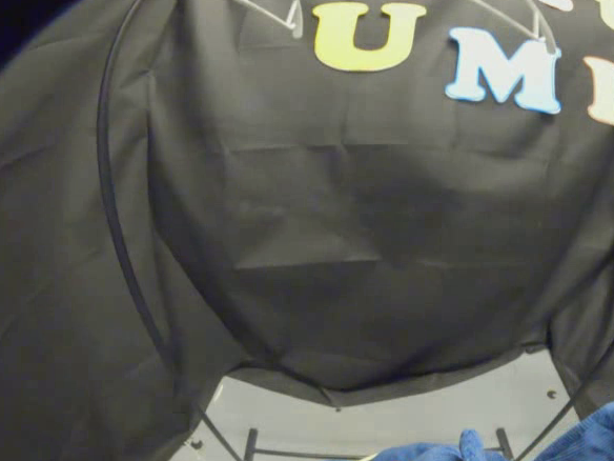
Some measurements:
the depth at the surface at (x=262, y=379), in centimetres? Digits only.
131.2
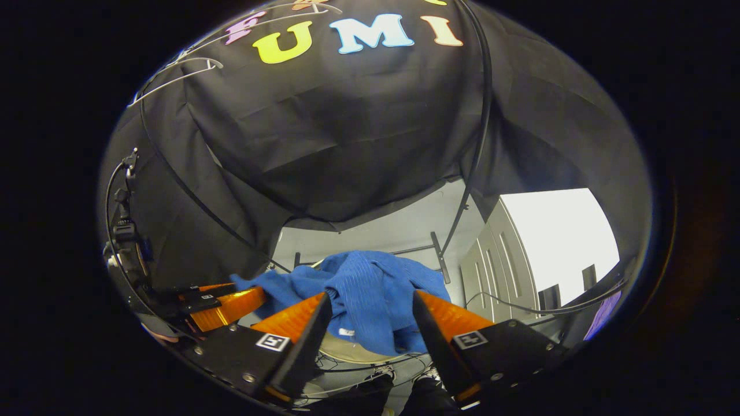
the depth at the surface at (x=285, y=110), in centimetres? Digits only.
63.3
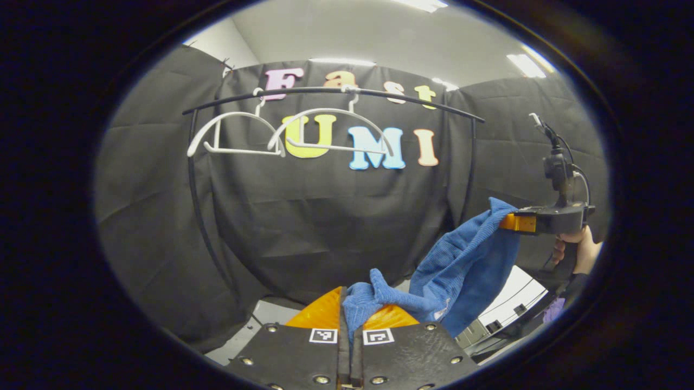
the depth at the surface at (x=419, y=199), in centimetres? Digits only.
122.8
